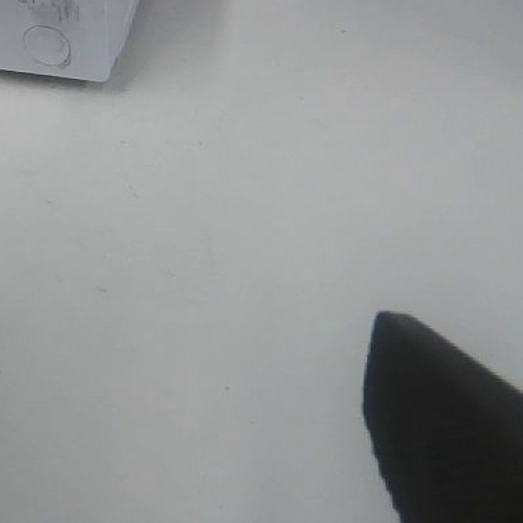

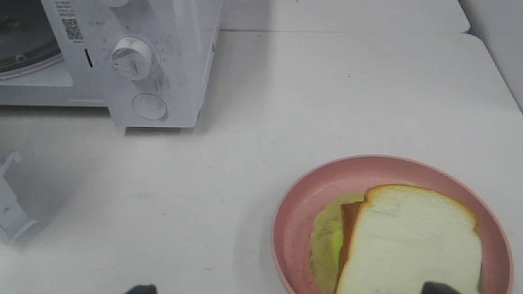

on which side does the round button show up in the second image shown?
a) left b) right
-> a
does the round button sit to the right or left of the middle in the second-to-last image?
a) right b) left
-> b
